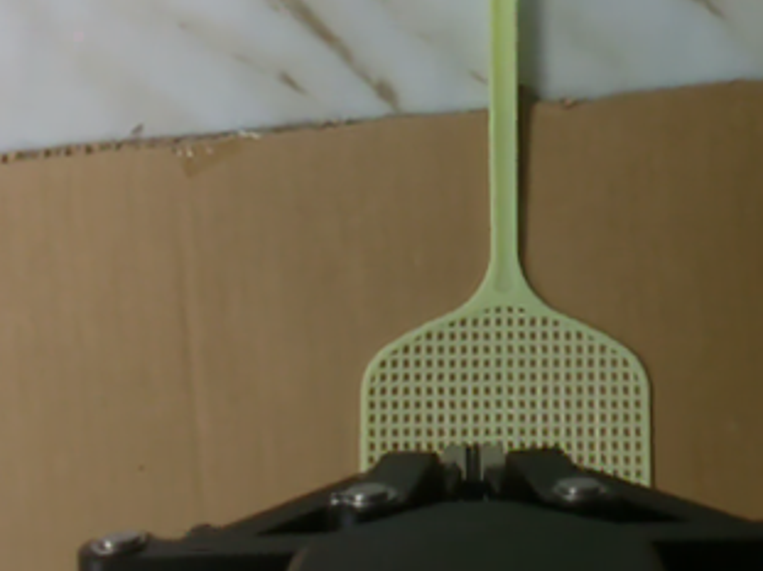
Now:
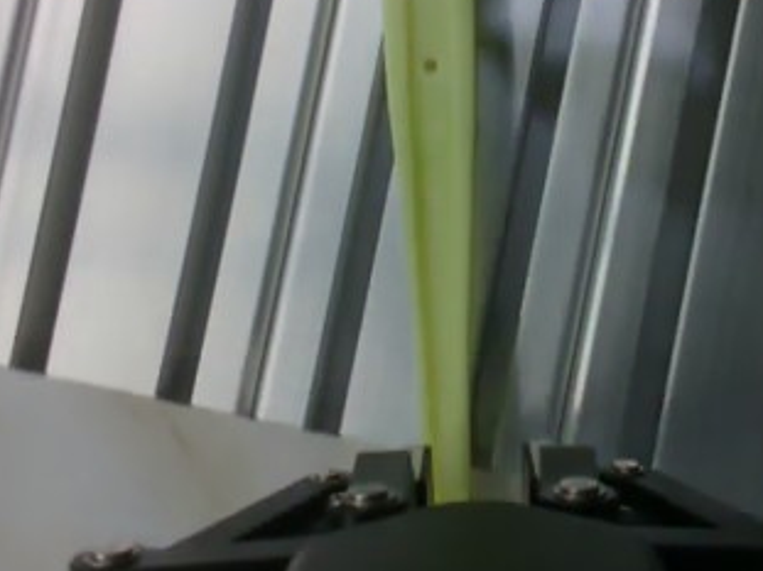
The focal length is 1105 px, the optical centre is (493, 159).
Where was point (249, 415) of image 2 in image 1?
out of view
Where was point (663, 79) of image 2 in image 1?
out of view
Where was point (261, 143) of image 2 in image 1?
out of view
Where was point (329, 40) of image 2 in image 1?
out of view
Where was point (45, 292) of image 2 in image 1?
out of view
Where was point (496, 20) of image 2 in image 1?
out of view
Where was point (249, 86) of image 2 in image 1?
out of view
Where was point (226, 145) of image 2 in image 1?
out of view
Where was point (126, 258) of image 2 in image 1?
out of view
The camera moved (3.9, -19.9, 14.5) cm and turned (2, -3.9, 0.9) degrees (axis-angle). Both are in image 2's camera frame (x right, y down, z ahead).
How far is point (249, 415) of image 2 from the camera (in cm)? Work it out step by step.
Same point in image 1: out of view, so can't triangulate
Depth ≈ 28.9 cm
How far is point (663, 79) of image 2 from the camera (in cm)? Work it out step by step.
Same point in image 1: out of view, so can't triangulate
Depth ≈ 28.3 cm
